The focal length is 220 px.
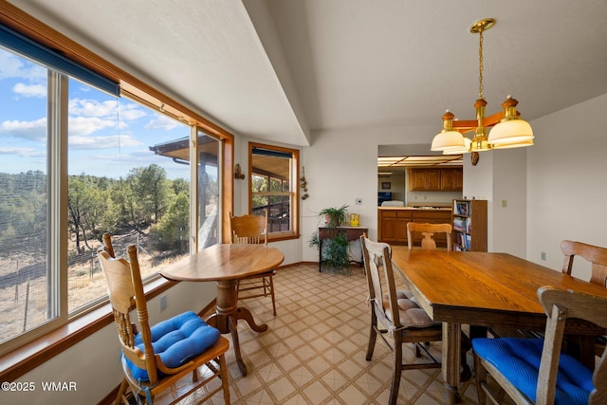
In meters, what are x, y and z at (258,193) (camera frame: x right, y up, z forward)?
(-0.73, 0.15, 3.59)

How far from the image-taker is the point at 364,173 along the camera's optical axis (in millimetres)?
3887

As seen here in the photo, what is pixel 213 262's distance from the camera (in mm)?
1681

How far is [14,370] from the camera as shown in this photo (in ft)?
2.98

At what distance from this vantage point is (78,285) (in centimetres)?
131

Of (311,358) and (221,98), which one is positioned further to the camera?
(221,98)

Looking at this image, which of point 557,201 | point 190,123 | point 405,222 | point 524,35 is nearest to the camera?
point 524,35

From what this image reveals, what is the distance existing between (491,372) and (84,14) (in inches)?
104

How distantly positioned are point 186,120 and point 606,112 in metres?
4.70

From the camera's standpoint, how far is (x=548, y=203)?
317cm

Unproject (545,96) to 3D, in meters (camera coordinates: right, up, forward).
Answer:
(2.82, 1.23, 2.56)

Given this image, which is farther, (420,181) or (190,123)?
(420,181)

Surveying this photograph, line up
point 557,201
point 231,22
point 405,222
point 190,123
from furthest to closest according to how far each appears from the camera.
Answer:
point 405,222 > point 557,201 > point 190,123 > point 231,22

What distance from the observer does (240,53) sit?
1.39 m

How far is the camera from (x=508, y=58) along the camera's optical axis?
183 cm

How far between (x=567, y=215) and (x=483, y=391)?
3.17 m

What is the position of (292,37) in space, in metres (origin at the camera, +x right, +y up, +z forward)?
(-0.08, 1.19, 1.59)

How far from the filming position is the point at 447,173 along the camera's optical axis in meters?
6.45

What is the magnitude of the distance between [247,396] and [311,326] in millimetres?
852

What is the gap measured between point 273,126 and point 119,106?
5.35ft

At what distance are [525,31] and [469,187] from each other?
3.18m

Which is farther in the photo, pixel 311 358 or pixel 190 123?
pixel 190 123

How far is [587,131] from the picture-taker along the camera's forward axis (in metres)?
2.73
